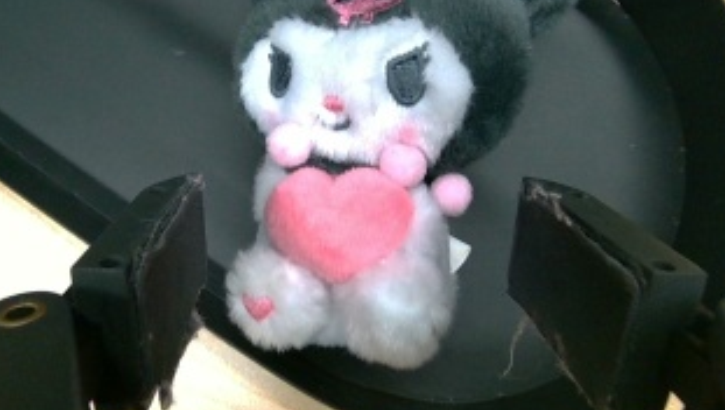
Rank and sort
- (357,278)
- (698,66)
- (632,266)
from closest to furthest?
(632,266), (357,278), (698,66)

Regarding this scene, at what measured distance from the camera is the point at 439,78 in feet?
0.356

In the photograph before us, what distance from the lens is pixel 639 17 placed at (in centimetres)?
16.3

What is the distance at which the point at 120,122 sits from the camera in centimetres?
15.5

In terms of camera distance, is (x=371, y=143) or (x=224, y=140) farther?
(x=224, y=140)

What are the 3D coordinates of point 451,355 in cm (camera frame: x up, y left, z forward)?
(-4.5, -2.6, 15.7)

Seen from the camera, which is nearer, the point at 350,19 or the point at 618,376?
the point at 618,376

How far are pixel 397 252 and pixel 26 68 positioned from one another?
0.137 metres

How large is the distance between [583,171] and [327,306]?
0.098 meters

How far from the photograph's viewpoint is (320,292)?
110 mm

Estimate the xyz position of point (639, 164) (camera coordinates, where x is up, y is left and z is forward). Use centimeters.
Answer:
(1.3, -8.5, 16.4)

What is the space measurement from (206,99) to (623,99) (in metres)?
0.131

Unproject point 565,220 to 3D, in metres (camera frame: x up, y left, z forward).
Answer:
(-0.002, -0.033, 0.087)

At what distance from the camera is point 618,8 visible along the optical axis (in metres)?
0.166

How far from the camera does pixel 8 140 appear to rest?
15.1 centimetres

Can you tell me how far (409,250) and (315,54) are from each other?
48 millimetres

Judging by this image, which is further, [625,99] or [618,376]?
[625,99]

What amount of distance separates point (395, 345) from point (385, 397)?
0.057 metres

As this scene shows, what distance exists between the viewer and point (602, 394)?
0.078m

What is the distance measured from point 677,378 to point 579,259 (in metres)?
0.020

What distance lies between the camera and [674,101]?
0.164 metres

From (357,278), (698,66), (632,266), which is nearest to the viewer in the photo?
(632,266)

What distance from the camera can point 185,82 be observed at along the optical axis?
0.157 m
